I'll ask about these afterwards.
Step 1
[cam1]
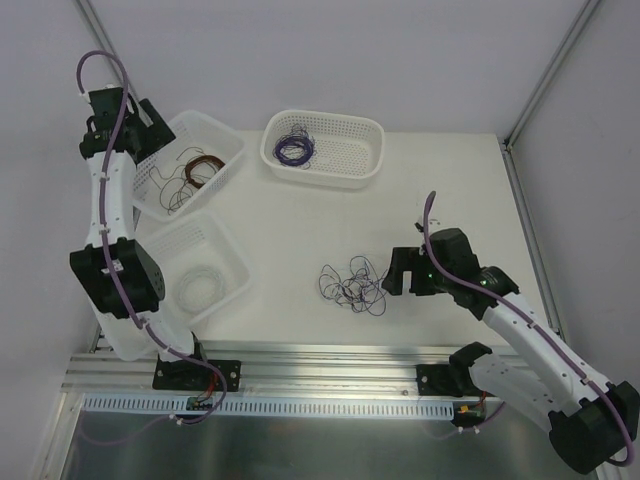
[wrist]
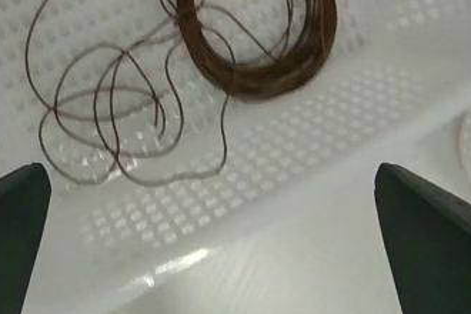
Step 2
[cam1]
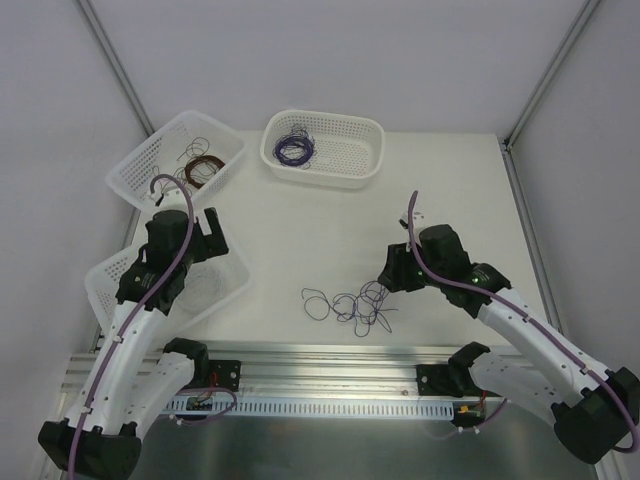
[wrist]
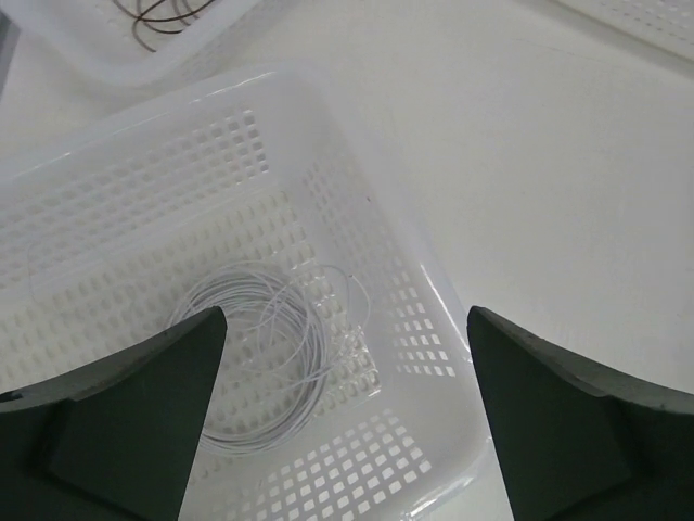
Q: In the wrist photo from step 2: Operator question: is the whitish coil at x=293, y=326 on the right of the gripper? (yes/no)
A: no
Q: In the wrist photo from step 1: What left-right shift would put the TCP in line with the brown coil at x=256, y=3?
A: right by 30 mm
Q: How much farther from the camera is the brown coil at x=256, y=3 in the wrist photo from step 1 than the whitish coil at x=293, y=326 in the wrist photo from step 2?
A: 84 mm
